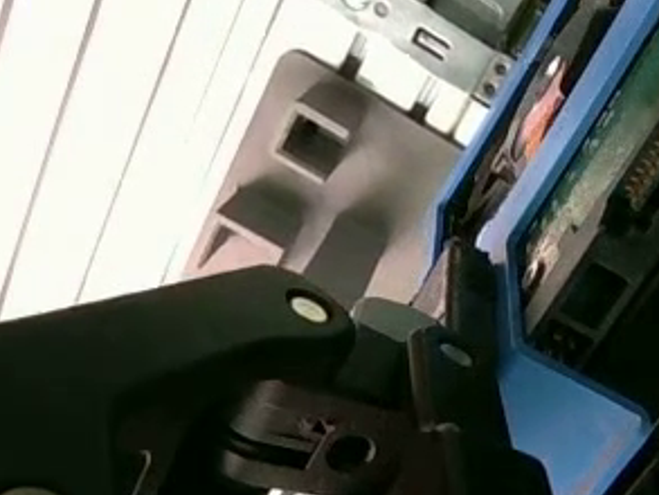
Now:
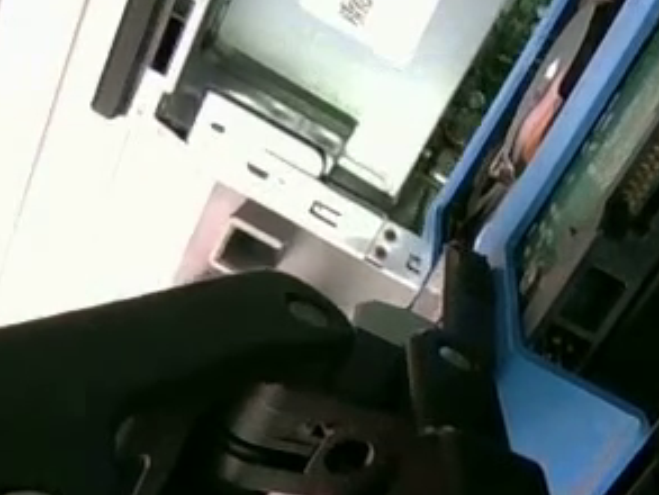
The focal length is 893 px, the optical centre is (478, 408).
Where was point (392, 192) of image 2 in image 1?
[501, 26]
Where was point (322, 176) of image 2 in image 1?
[429, 0]
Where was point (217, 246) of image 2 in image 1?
[278, 136]
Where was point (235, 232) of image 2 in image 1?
[298, 120]
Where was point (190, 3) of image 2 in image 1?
out of view
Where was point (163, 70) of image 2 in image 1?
out of view
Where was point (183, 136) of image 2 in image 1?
out of view
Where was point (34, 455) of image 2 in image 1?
on the gripper
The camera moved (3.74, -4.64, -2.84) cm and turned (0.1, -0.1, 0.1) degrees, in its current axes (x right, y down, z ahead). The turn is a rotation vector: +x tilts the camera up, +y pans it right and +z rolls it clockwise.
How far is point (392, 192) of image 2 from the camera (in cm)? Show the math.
Same point in image 1: (501, 26)
Lens distortion: small
Corrected for the turn = (501, 26) rotated by (-0.1, 0.1, -0.1) degrees = (502, 28)
Shift in y = 28 − 192 = -164 px
Pixels from centre = 28 − 408 = -380 px
Depth = (focal length × move down − pixels from centre × move ahead) ÷ shift = (893 × (-4.64) − (-380) × (-2.84)) ÷ (-164) = (-4143.52 − 1079.2) ÷ (-164) = -5222.72 ÷ (-164) = 31.8 cm
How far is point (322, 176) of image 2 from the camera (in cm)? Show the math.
Same point in image 1: (429, 0)
Lens distortion: small
Corrected for the turn = (429, 0) rotated by (-0.1, 0.1, -0.1) degrees = (430, 2)
Shift in y = 2 − 176 = -174 px
Pixels from centre = 2 − 408 = -406 px
Depth = (focal length × move down − pixels from centre × move ahead) ÷ shift = (893 × (-4.64) − (-406) × (-2.84)) ÷ (-174) = (-4143.52 − 1153.04) ÷ (-174) = -5296.56 ÷ (-174) = 30.4 cm
